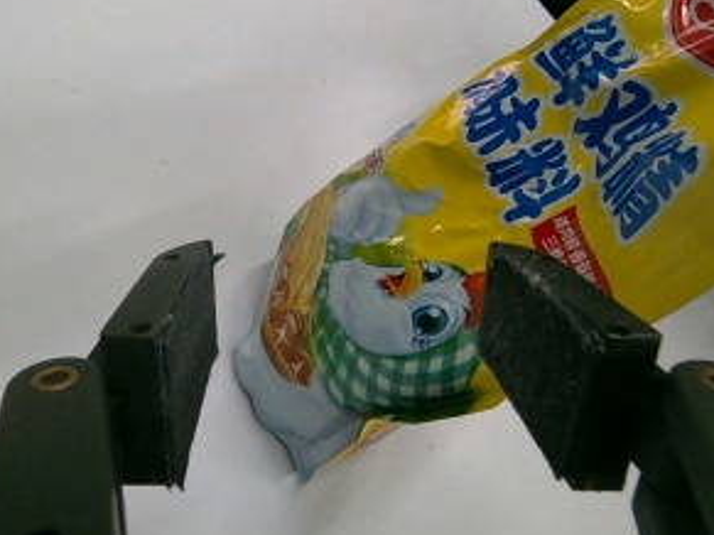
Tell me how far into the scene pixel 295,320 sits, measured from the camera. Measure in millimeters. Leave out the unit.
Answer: 179
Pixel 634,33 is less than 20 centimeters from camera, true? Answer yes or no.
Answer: Yes.
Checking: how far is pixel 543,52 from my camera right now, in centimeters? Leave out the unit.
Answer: 16.1
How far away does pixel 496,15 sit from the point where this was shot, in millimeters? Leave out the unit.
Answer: 491
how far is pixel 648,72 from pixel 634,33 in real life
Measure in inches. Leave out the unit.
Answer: 0.6
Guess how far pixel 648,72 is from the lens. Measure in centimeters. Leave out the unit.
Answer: 14.1
